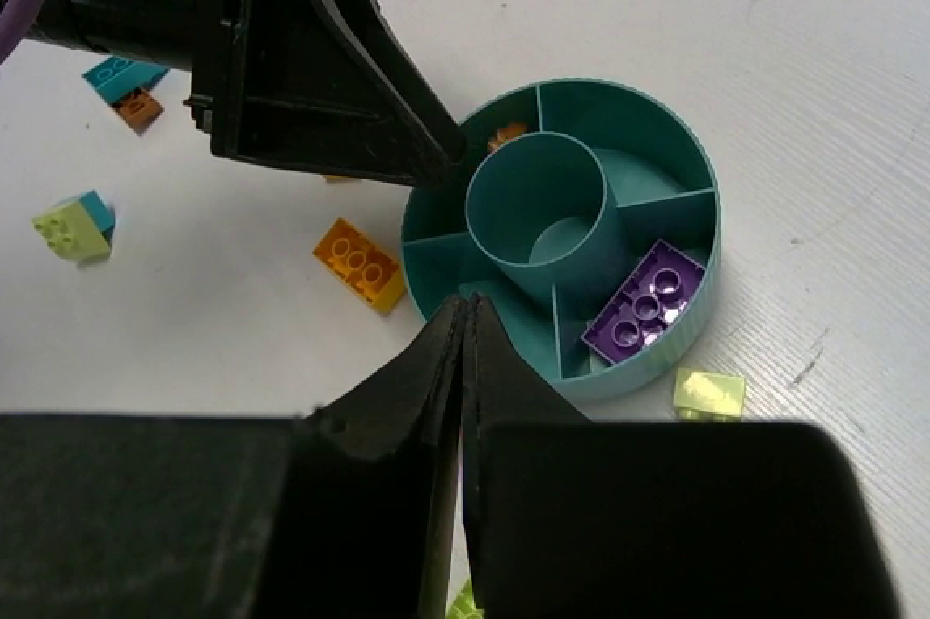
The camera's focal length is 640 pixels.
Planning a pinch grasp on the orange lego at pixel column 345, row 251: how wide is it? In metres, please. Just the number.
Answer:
0.031
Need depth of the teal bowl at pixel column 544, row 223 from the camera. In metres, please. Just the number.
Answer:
0.352
